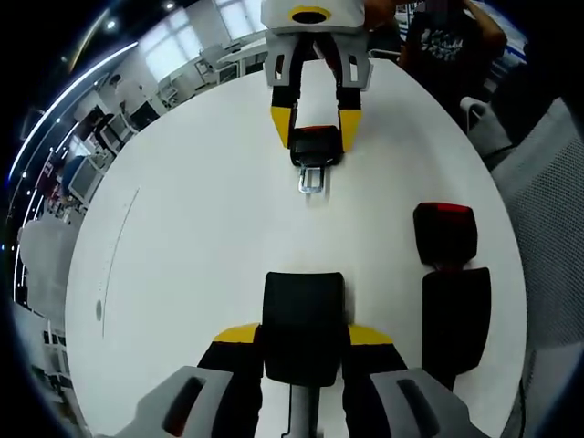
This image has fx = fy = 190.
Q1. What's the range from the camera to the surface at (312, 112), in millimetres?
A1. 236 millimetres

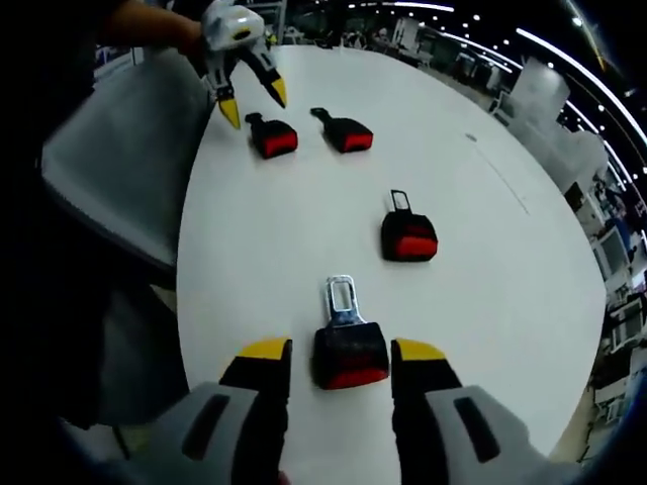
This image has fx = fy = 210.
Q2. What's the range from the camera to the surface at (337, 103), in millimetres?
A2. 379 millimetres

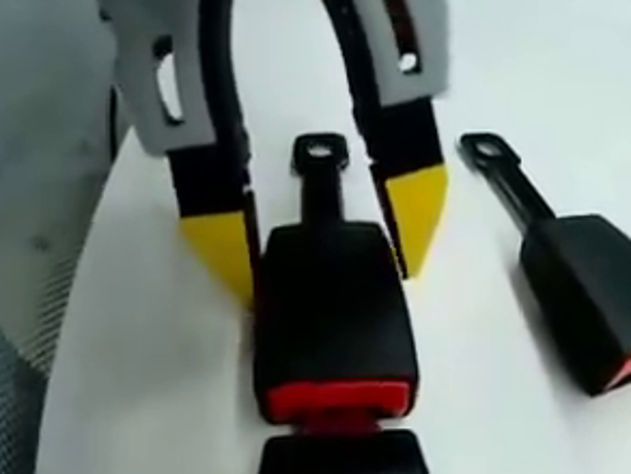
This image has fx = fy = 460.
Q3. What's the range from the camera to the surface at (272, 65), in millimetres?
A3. 322 millimetres

